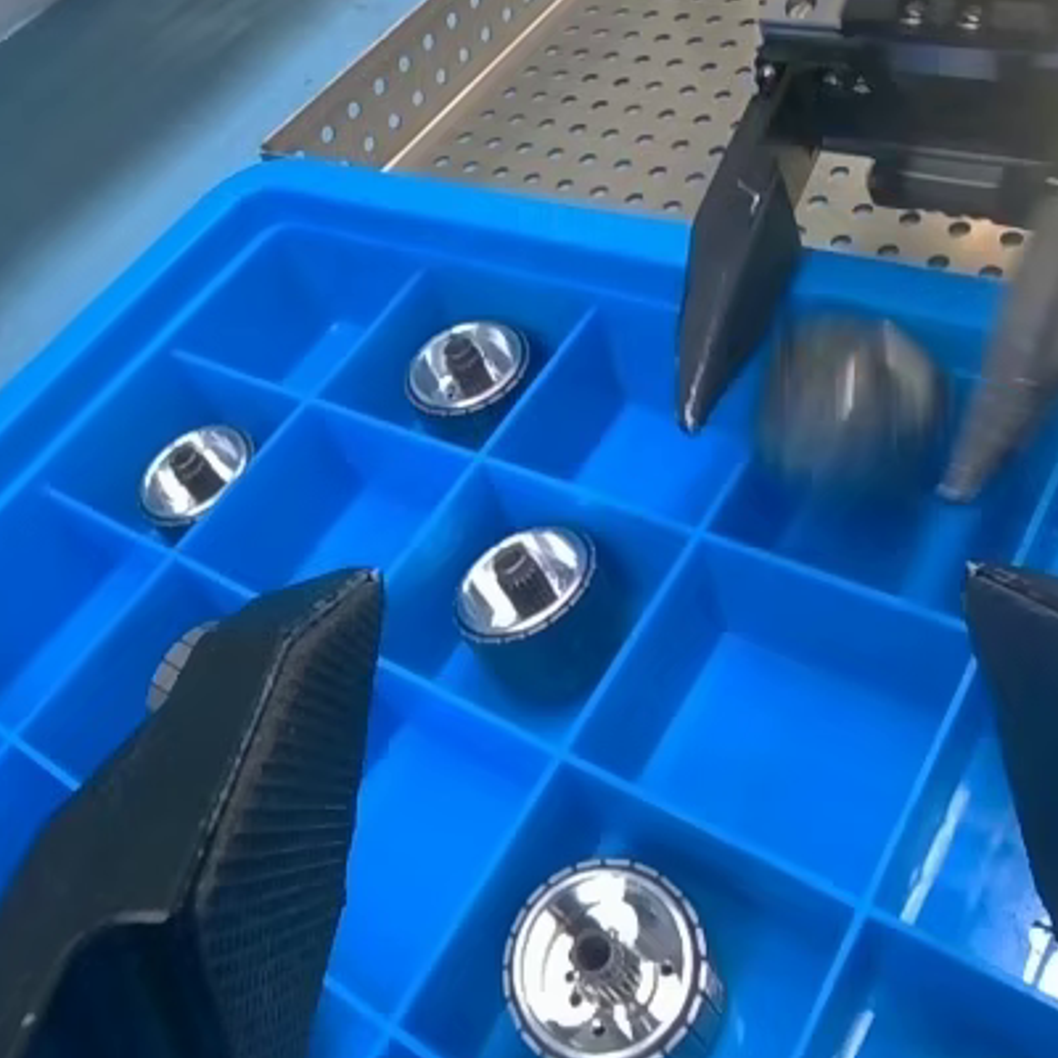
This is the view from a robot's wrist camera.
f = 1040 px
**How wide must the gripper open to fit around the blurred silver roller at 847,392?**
3.6 centimetres

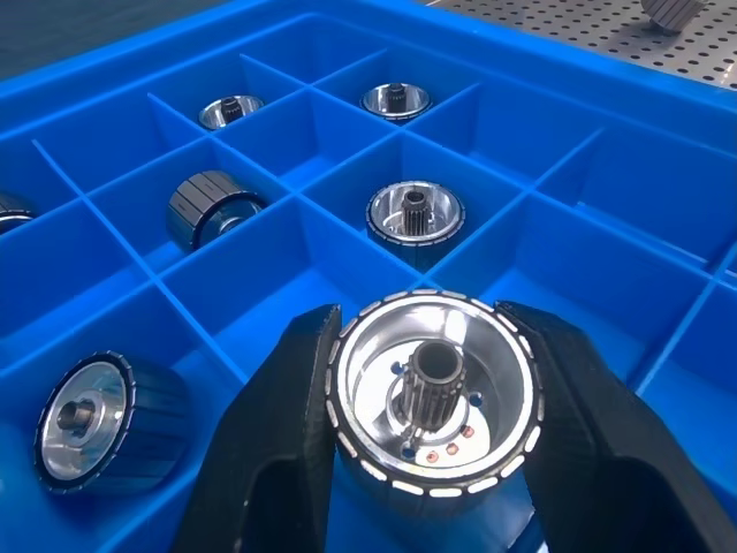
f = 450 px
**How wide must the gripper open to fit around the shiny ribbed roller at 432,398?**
3.6 centimetres

